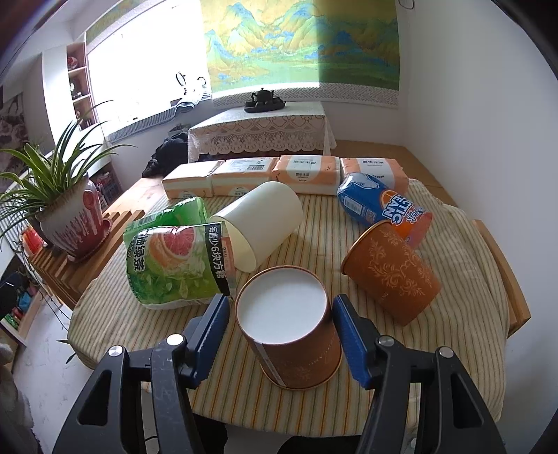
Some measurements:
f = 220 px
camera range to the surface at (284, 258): 25.6 cm.
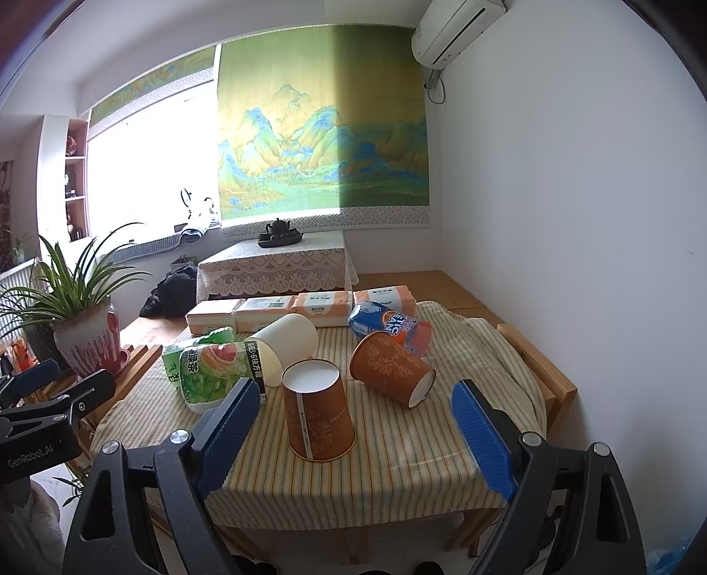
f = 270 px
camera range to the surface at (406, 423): 27.7 cm.
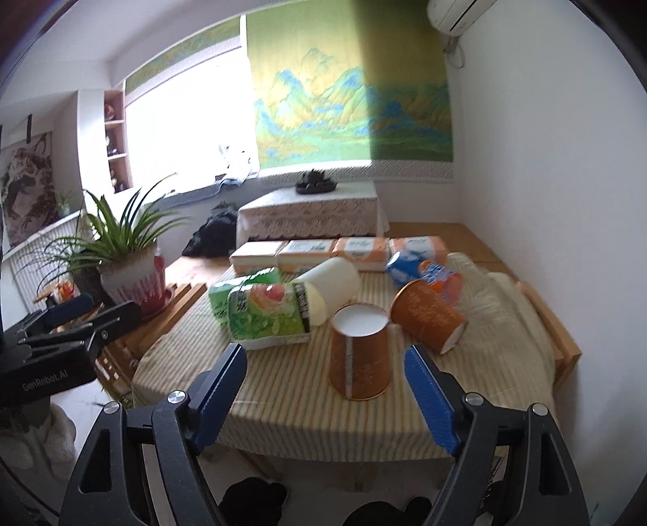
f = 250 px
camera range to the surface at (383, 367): 23.2 cm.
